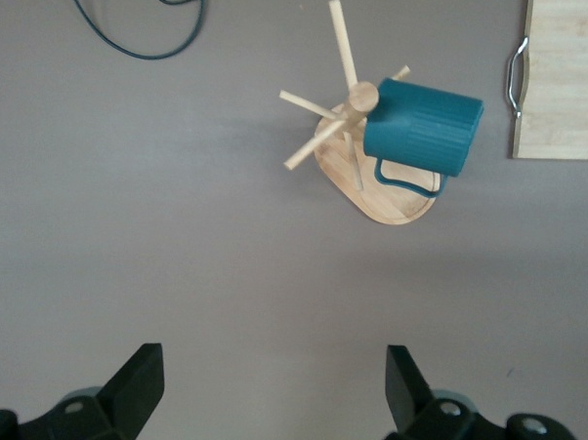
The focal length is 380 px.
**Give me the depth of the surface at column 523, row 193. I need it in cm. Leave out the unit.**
60

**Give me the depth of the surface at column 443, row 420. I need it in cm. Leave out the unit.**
10

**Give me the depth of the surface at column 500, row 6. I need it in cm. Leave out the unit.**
56

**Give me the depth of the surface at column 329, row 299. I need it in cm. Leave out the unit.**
63

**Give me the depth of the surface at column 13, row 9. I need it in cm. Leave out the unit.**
60

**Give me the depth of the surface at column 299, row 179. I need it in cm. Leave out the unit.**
61

